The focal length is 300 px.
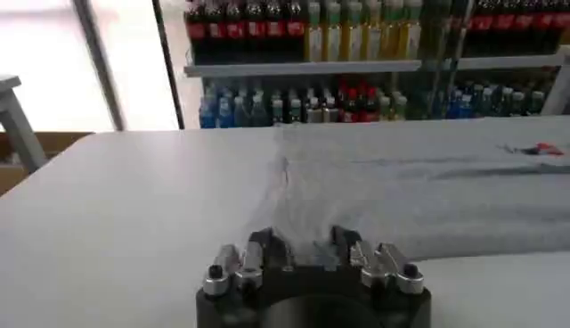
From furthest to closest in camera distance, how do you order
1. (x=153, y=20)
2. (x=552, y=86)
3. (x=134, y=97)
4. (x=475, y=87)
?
(x=134, y=97) > (x=153, y=20) > (x=475, y=87) > (x=552, y=86)

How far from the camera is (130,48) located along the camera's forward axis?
1656mm

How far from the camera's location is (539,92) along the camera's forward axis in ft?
3.73

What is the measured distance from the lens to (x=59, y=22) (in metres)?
1.58

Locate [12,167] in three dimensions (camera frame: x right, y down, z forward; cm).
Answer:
(-135.8, -0.3, 144.7)

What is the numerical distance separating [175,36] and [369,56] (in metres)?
0.71

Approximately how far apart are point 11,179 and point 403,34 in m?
1.95

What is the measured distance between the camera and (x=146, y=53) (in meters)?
1.68

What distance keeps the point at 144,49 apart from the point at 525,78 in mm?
1857

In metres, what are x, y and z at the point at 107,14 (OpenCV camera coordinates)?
(-0.959, -0.821, 1.564)

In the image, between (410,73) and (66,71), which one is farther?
(66,71)

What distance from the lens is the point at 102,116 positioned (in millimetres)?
1868

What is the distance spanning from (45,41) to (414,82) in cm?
194.8

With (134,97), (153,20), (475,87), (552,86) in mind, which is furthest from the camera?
(134,97)

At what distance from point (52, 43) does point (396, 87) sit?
6.076 feet

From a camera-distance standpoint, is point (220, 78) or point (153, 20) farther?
point (153, 20)

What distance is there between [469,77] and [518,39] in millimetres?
193

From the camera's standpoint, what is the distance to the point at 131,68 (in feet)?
5.62

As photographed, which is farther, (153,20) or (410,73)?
(153,20)

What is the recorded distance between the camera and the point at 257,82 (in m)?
1.16

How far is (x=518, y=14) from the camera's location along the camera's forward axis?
1010 millimetres

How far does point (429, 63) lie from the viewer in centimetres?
106.3

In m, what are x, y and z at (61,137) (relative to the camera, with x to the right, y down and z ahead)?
(-1.338, -0.179, 1.740)
